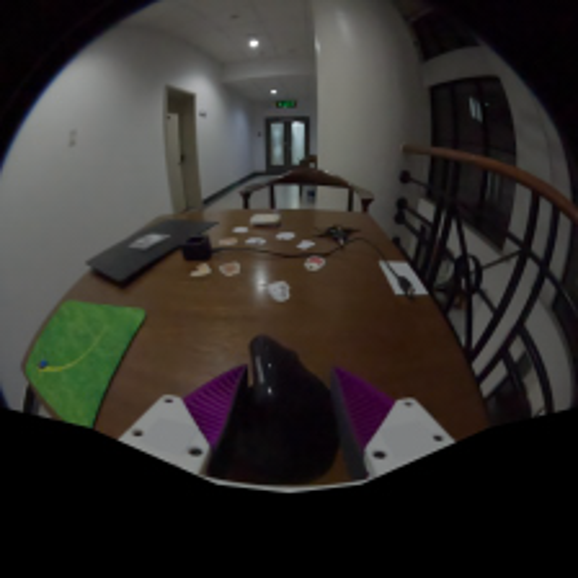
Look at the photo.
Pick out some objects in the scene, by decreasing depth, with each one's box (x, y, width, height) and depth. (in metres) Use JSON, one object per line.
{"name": "wooden chair", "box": [240, 165, 134, 47], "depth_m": 1.155}
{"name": "white paper", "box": [129, 232, 41, 18], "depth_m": 0.454}
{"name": "black laptop", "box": [88, 219, 129, 65], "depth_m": 0.399}
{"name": "black box", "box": [181, 235, 31, 26], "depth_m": 0.381}
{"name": "white paper", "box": [379, 261, 49, 36], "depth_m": 0.373}
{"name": "black cable", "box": [212, 237, 203, 62], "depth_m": 0.314}
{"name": "white paper", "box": [268, 281, 21, 21], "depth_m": 0.309}

